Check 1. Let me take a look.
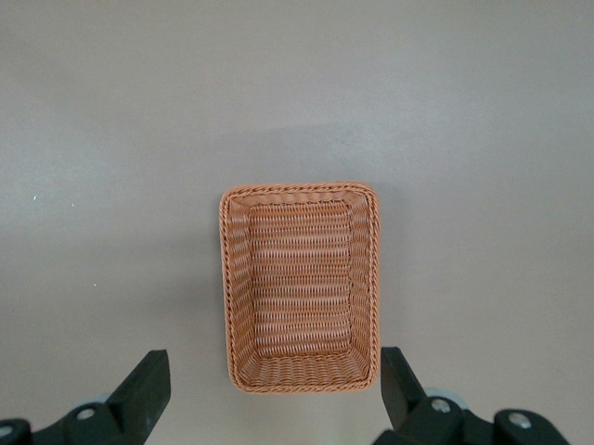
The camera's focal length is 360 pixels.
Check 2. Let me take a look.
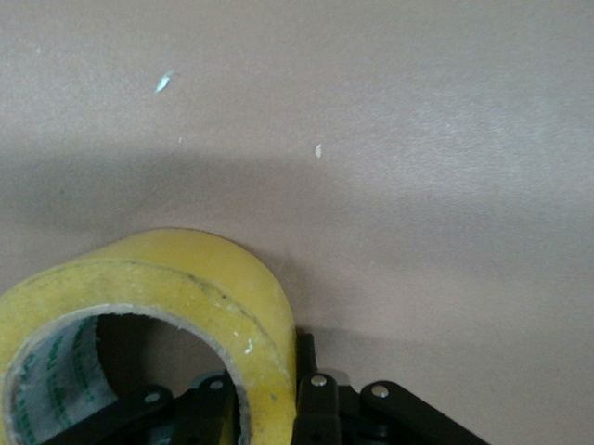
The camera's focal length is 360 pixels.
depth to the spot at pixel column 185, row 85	0.14 m.
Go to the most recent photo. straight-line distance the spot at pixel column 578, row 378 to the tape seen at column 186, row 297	0.17 m.
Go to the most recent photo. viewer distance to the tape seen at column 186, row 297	0.10 m.
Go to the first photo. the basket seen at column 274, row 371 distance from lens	0.60 m.
